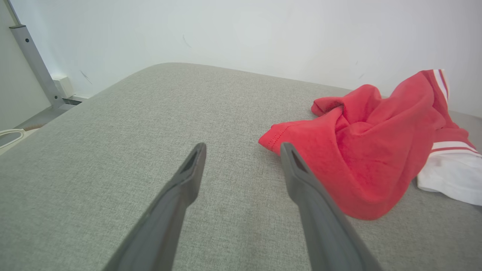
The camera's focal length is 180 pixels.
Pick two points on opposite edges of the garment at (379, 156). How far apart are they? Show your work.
Physical size ~ 12.3 cm
Endpoints: (343, 96), (402, 195)
Size in pixels = sqrt((402 - 343)**2 + (195 - 96)**2) = 115 px
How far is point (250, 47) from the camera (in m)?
0.563
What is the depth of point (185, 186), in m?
0.081
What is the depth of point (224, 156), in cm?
21.1
